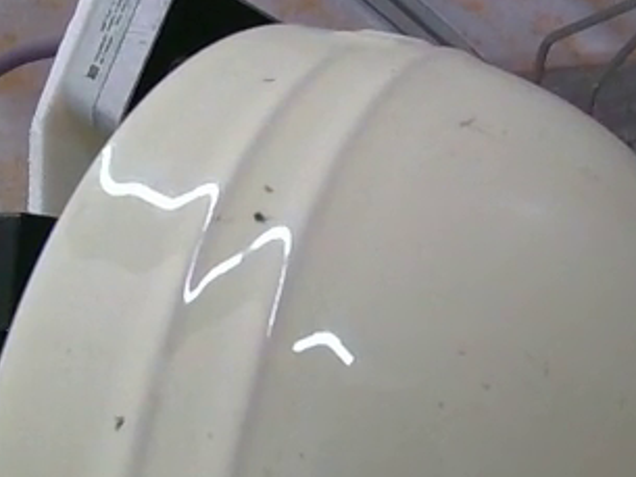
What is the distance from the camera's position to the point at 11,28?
0.693 metres

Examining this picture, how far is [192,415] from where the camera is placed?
0.064 metres

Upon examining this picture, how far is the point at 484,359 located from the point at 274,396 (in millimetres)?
18

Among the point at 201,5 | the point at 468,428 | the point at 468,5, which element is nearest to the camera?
the point at 468,428

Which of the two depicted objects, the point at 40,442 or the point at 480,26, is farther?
the point at 480,26

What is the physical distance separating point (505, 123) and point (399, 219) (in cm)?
1.8

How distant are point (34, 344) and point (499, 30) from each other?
0.790m

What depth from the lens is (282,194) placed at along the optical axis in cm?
7.1

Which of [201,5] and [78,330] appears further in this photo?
[201,5]

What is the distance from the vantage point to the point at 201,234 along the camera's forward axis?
7.0 cm

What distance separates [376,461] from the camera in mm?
63

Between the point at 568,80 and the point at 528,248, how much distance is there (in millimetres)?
734

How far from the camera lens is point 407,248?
69 mm

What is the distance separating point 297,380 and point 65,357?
20 millimetres

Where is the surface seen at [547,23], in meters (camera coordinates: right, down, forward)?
(0.212, -0.198, 0.745)

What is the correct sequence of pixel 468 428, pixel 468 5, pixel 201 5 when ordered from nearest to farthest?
pixel 468 428
pixel 201 5
pixel 468 5

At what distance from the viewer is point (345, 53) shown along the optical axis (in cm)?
8.6

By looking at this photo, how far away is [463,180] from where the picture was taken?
0.243ft

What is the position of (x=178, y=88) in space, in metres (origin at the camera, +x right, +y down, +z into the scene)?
(-0.014, -0.015, 0.083)

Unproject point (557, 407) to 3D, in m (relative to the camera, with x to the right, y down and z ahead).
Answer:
(0.020, 0.014, 0.067)

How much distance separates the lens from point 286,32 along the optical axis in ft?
0.307

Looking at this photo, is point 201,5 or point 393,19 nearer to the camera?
point 201,5

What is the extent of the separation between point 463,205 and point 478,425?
0.065ft
